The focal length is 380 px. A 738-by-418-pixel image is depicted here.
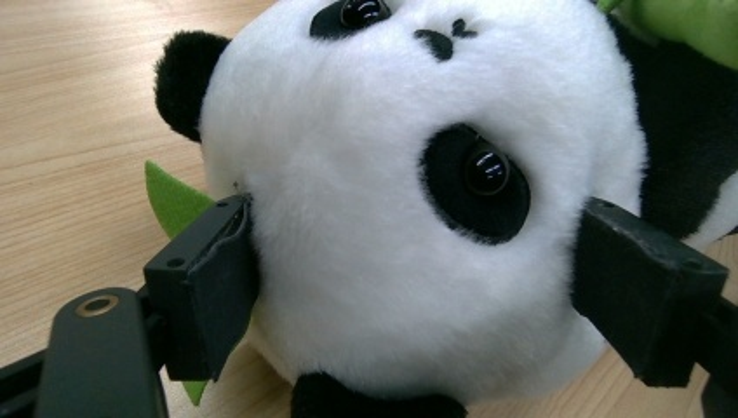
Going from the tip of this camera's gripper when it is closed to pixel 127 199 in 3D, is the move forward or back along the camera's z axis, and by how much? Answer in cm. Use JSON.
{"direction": "forward", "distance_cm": 3.7}

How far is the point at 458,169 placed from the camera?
0.237ft

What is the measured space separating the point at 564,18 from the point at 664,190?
0.04 meters

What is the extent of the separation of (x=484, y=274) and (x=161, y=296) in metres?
0.06

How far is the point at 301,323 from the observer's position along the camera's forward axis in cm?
8.2

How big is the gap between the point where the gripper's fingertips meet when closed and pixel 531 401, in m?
0.09

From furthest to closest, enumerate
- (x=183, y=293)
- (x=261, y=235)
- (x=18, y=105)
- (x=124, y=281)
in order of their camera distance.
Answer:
(x=18, y=105), (x=124, y=281), (x=261, y=235), (x=183, y=293)

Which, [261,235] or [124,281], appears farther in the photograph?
[124,281]

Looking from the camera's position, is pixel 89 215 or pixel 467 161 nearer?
pixel 467 161

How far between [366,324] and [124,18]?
9.09 inches

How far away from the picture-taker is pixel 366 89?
8.0cm

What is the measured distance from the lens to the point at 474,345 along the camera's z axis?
0.08m

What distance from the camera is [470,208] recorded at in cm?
7.3

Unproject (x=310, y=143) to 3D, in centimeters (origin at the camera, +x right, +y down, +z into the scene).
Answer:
(-1.3, -1.5, 8.5)

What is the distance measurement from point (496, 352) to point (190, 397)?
95mm

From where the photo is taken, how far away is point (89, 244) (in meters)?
0.14

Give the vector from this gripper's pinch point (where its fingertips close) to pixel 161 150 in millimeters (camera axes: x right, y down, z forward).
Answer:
(-101, -28, 54)

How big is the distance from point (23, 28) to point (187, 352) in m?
0.22

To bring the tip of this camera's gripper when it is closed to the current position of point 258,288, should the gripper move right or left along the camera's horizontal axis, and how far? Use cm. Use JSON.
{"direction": "left", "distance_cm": 3.6}

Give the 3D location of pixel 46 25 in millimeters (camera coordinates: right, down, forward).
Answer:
(-166, -95, 193)

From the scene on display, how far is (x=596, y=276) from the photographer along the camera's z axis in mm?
73

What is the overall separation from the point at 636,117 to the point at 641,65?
1.3 cm

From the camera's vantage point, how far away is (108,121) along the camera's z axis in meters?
0.17

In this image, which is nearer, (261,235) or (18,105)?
(261,235)

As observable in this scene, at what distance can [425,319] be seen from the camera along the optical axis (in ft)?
0.26

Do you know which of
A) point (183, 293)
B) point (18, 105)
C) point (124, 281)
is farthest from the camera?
point (18, 105)

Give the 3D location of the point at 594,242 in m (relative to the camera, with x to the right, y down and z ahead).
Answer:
(0.044, 0.006, 0.073)
